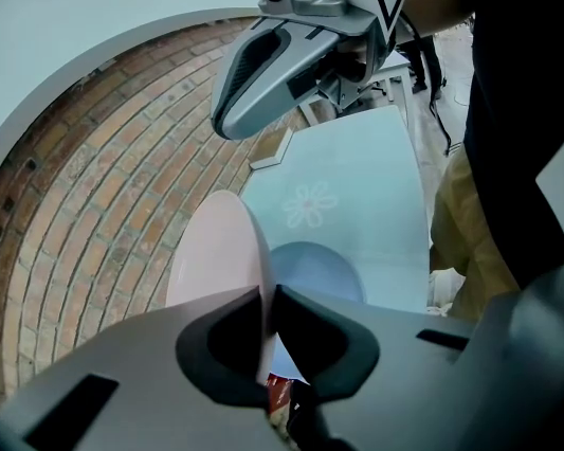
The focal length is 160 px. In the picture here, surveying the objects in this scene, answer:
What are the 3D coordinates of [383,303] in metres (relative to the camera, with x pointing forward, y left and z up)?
(0.250, -0.179, -0.140)

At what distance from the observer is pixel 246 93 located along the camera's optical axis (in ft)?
0.272

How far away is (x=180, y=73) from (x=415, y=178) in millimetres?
865

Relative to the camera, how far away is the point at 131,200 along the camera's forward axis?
0.358 metres

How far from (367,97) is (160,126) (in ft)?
9.107

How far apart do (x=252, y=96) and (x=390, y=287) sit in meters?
0.338

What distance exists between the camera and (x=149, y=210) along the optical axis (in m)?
0.403

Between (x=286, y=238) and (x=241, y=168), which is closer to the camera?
(x=286, y=238)

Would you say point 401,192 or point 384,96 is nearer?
point 401,192

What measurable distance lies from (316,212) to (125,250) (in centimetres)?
56.6

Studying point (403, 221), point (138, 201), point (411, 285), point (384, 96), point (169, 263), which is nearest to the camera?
point (411, 285)

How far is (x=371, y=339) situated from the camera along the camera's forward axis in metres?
0.047

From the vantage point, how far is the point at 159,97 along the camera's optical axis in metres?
0.362

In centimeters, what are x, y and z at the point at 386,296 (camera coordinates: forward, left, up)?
(25.2, -18.6, -13.0)

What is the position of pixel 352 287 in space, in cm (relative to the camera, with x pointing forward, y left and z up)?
(27.7, -12.9, -11.4)

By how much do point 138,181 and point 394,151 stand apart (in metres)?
0.753

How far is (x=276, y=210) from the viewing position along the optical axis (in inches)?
20.25

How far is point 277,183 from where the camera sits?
58.3 centimetres

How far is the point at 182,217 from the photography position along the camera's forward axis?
0.492m

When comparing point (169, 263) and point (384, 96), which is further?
point (384, 96)

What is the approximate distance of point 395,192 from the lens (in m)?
0.330

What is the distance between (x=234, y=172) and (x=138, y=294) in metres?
0.587

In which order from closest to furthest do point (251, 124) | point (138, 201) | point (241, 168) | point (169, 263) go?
point (251, 124) < point (138, 201) < point (169, 263) < point (241, 168)
